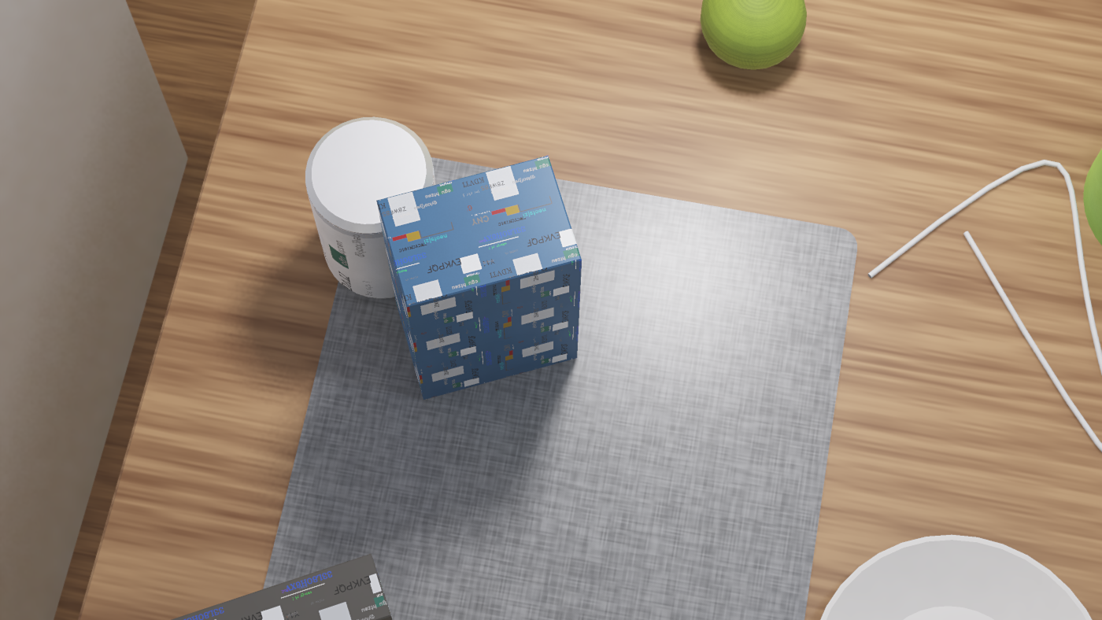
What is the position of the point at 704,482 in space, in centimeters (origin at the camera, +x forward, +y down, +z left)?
(116.6, 10.4, -9.2)

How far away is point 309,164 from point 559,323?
171mm

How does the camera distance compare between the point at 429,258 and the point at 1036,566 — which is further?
the point at 1036,566

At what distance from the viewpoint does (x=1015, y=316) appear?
1.204m

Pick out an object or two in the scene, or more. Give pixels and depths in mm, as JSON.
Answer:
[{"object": "box", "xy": [484, 275], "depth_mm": 1043}]

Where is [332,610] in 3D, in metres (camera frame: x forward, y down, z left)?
(1.089, 0.168, 0.122)

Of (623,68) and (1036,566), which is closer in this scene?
(1036,566)

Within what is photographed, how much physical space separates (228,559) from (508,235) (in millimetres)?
270

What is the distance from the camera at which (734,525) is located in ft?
3.795

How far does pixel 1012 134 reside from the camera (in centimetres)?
125.2

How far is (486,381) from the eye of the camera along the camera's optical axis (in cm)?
118.5

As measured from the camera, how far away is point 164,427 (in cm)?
117.9

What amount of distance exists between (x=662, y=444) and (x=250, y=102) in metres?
0.349

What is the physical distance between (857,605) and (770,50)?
0.351m

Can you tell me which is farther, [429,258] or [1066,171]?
[1066,171]

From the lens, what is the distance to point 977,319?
3.958ft

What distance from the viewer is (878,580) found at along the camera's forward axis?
3.701 feet

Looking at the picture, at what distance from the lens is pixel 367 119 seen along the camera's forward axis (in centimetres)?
113.2
